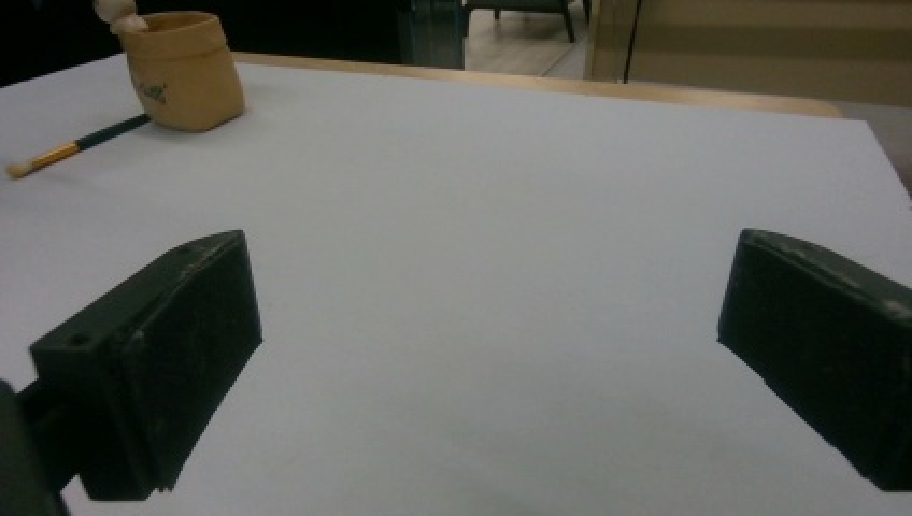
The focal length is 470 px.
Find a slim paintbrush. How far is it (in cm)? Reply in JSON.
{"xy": [41, 160], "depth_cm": 34.1}
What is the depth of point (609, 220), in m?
0.25
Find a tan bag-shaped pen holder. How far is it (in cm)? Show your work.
Position in the image: (179, 56)
Edge pixels: (133, 85), (230, 56)
Size in the image = sqrt((230 - 133)^2 + (85 - 56)^2) = 101 px
True size: about 7.9 cm
Distance = focal length * true size / size in the image = 470 * 7.9 / 101 = 36.8 cm
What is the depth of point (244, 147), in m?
0.35
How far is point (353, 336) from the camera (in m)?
0.20
